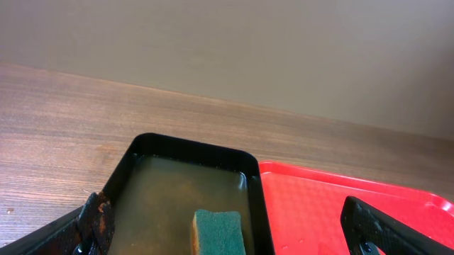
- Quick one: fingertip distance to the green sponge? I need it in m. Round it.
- 0.17 meters
